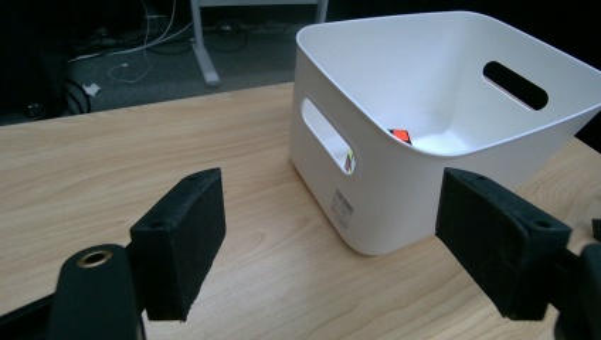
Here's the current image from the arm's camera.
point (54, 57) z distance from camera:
1.334 m
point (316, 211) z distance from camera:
0.322 m
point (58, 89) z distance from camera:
1.286 m
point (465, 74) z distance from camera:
0.394 m
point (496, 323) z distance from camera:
0.265 m
